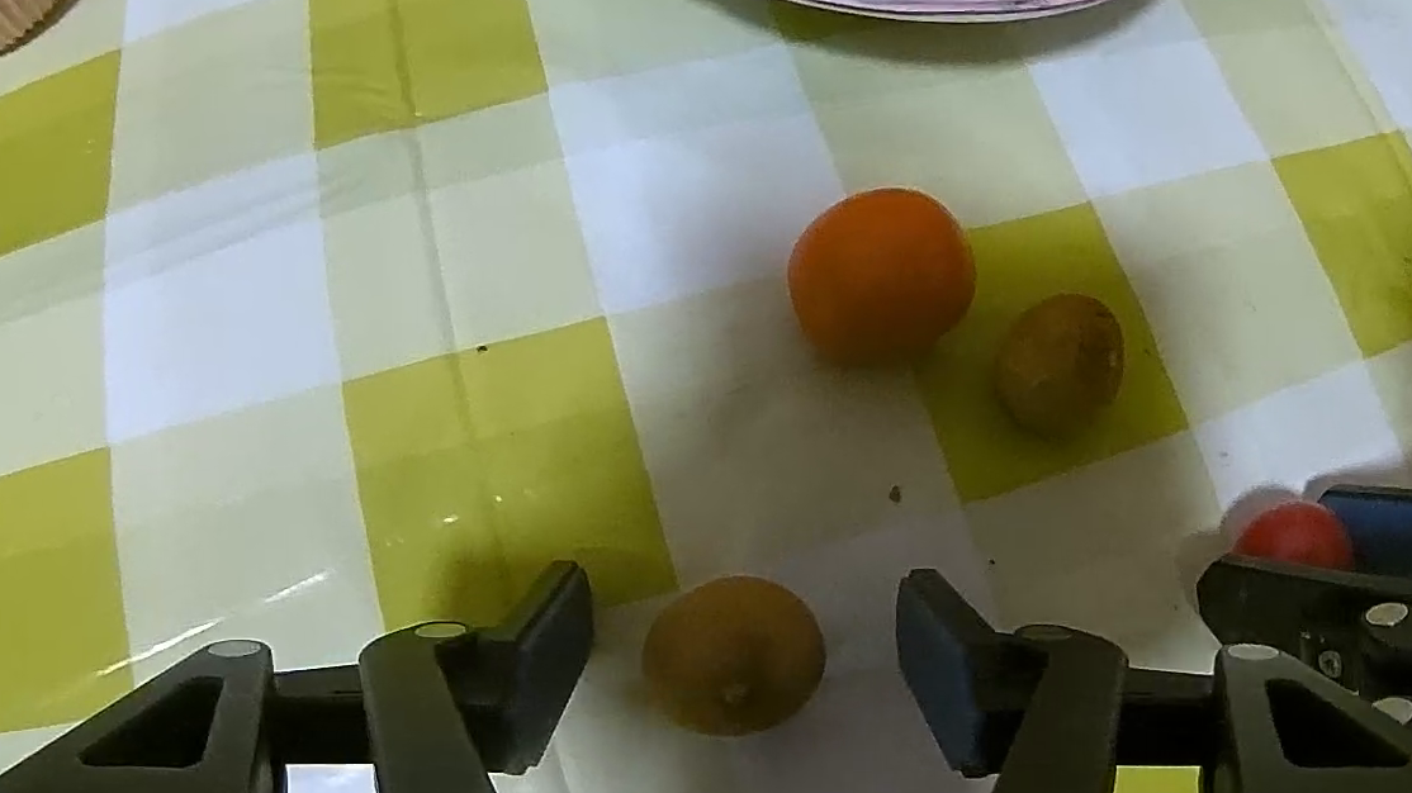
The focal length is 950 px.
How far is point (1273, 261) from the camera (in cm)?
20.5
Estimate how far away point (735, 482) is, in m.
0.18
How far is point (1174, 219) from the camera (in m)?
0.21
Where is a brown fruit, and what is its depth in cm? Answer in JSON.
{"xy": [731, 651], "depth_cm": 15.2}
